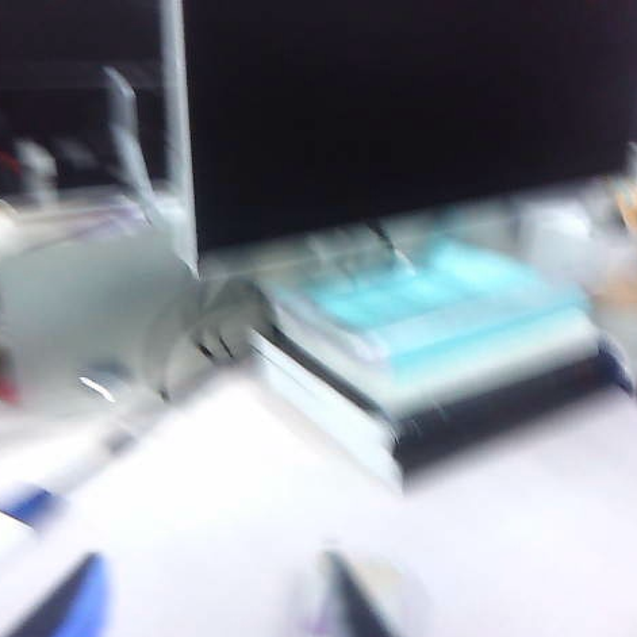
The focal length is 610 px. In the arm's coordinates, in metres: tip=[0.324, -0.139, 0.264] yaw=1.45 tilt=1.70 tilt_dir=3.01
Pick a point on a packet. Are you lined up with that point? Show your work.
Packet: pixel (398, 580)
Spot straight below the gripper: below the image
Gap right in the image ≈ 0.071 m
Gap up in the image ≈ 0.226 m
Image right, in the arm's axes = (cos(yaw), sin(yaw)) = (cos(1.45), sin(1.45)) = (0.121, 0.993)
Image up, in the arm's axes = (-sin(yaw), cos(yaw)) = (-0.993, 0.121)
Move = gap right × image right + gap up × image up = 0.071 × (0.121, 0.993) + 0.226 × (-0.993, 0.121) = (-0.216, 0.098) m
Goal = tip + move = (0.324, -0.139) + (-0.216, 0.098) = (0.108, -0.041) m
Distance to move = √((-0.216)² + 0.098²) = 0.237 m
Lined up (within 0.02 m)? 0.237 ≥ 0.02, so no
